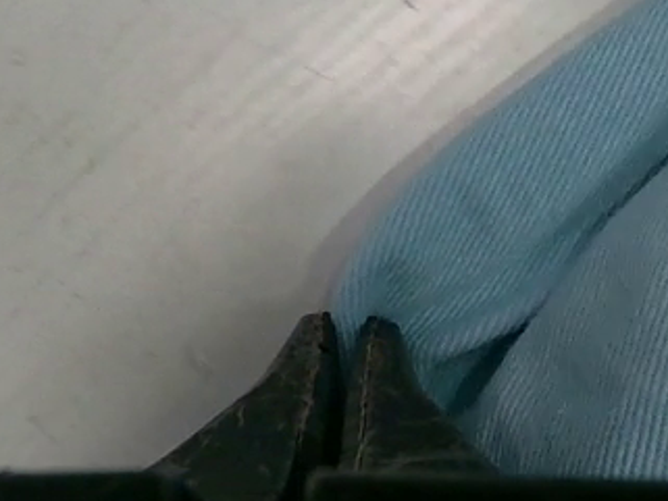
The spot at (394, 458) — depth? No need to be exact. Don't use digits.

eight centimetres

What's the camera's distance to the spot at (115, 329)? No need to be exact. Don't use digits.

fifteen centimetres

the depth at the spot at (257, 287)? No need to be exact. Don't use digits.

fifteen centimetres

In the actual world, the spot at (625, 387) is how far from the spot at (257, 287)? No need to be exact. Don't use digits.

seven centimetres

am i right that the spot at (567, 223) is further from camera than the spot at (654, 402)
True or false?

true

Along the viewing direction, how far away is the spot at (446, 267)? No need to be exact. Don't use digits.

fourteen centimetres

please estimate depth for the spot at (625, 387)
No need to be exact. Don't use digits.

twelve centimetres

In three-dimensional space, how far apart are the spot at (115, 329) and the spot at (446, 267)? No need to be exact. Don't use digits.

six centimetres

